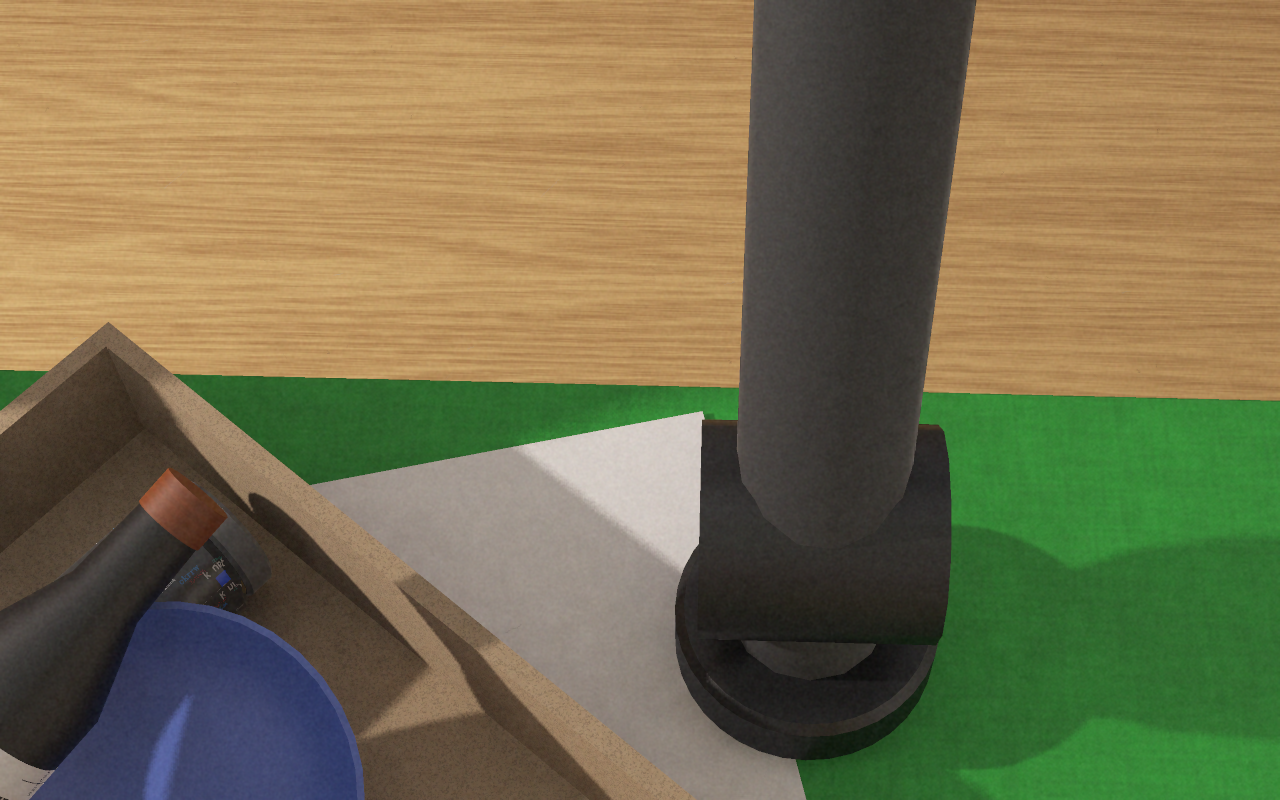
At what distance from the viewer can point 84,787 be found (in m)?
0.785

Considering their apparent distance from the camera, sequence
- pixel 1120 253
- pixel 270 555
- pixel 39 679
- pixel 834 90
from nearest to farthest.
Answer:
pixel 834 90 < pixel 39 679 < pixel 270 555 < pixel 1120 253

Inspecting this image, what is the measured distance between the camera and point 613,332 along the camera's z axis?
1.681 metres

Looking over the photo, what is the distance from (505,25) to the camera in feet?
6.168

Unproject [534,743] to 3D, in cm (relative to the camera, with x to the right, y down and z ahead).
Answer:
(-4.5, 14.8, 80.4)

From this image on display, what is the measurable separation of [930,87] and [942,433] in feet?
0.666

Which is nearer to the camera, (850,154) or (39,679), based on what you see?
(850,154)

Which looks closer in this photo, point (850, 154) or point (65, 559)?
point (850, 154)

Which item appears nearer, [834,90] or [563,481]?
[834,90]

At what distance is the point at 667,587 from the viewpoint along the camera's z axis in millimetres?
861

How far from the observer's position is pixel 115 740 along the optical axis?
2.571 ft

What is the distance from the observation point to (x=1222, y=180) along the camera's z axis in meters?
1.759

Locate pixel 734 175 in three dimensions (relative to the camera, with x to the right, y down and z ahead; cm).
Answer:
(9.0, -21.3, 177.3)

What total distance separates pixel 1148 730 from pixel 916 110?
0.370 m

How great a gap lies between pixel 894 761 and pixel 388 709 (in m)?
0.224

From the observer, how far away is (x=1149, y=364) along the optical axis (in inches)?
65.04

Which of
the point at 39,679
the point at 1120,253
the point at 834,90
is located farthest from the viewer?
the point at 1120,253

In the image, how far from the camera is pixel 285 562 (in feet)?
2.850

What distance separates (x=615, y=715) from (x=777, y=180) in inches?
12.35

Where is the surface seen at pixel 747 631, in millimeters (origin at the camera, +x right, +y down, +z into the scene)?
(42, 91, 736)

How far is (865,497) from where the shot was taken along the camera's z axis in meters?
0.696

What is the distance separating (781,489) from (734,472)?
2.9cm

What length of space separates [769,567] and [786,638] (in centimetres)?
4.5
